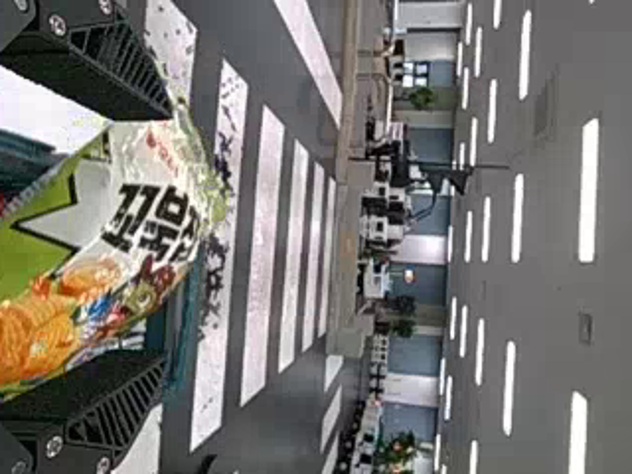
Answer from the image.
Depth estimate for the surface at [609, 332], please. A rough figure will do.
Approximately 3.2 m
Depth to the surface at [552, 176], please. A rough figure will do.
Approximately 4.8 m
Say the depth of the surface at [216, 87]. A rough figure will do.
Approximately 2.4 m
